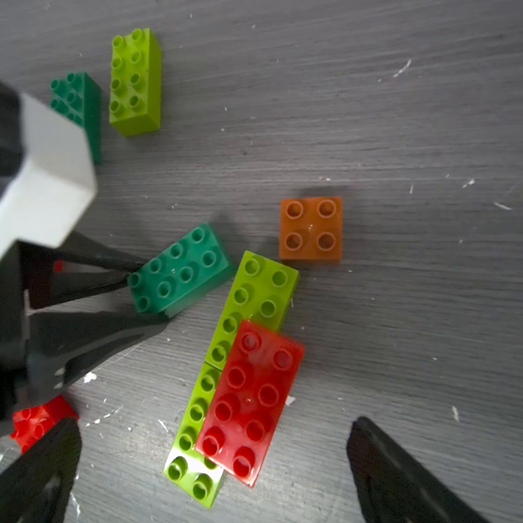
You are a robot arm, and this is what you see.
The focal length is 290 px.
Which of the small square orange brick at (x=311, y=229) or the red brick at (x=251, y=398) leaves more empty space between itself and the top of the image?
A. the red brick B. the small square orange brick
A.
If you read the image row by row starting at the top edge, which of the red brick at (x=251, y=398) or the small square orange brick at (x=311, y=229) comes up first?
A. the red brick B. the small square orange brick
B.
